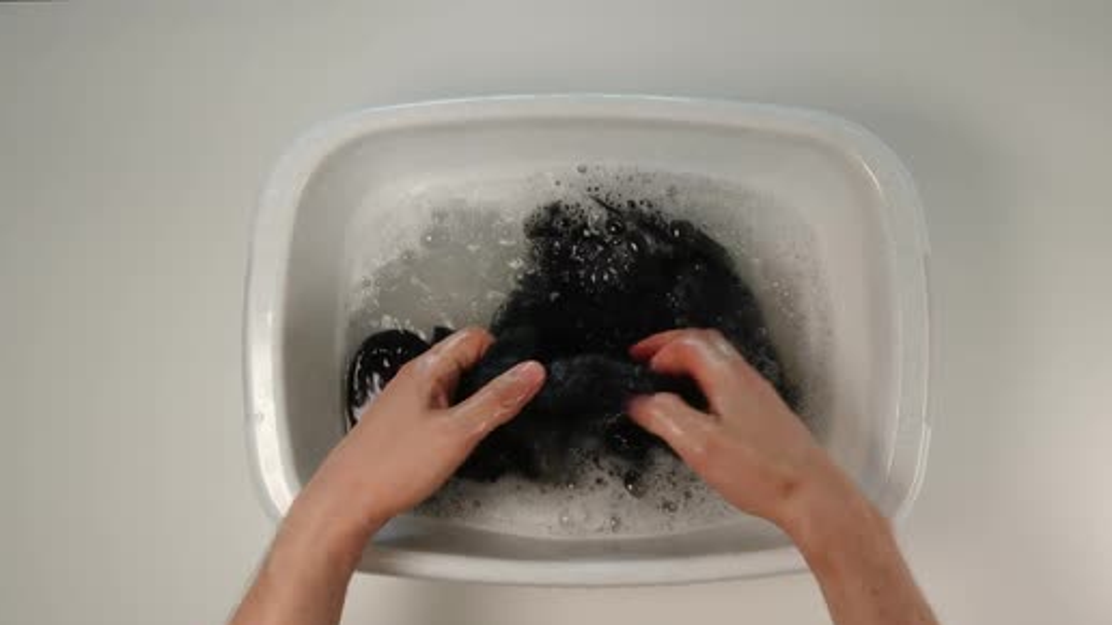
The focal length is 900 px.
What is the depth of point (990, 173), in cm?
63.4
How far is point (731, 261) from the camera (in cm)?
61.3
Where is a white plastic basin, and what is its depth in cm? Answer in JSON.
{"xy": [554, 141], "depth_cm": 57.6}
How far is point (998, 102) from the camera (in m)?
0.642
